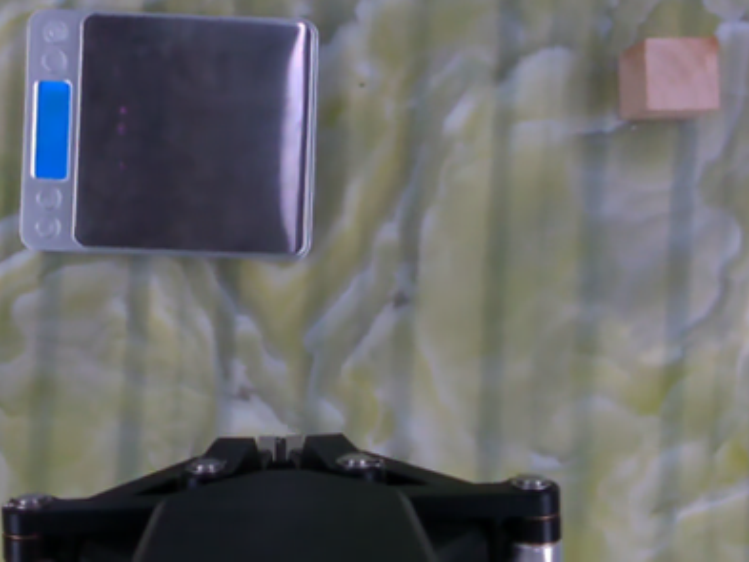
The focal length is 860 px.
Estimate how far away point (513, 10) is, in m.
0.388
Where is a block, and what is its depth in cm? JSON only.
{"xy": [668, 65], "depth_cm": 35.7}
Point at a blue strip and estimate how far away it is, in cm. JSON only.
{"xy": [54, 96], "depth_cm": 37.9}
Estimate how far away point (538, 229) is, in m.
0.387
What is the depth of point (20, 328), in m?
0.390
